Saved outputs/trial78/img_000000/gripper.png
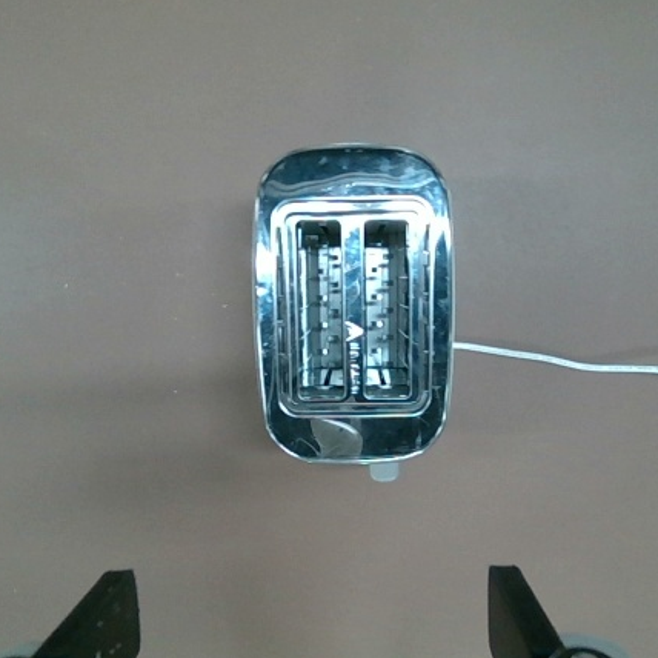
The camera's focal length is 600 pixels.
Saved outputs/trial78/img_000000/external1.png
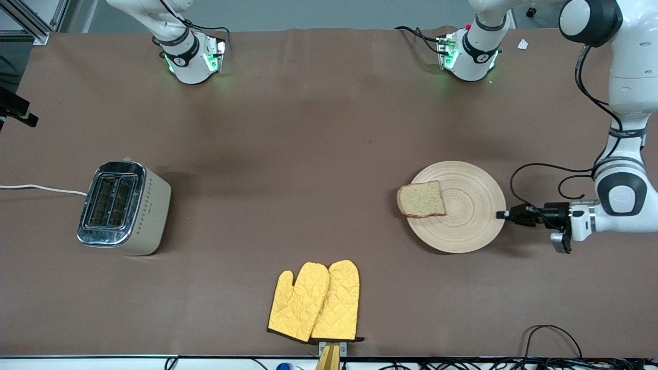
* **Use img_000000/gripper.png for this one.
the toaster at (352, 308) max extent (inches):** 9.7
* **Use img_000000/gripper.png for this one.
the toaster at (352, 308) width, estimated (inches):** 6.1
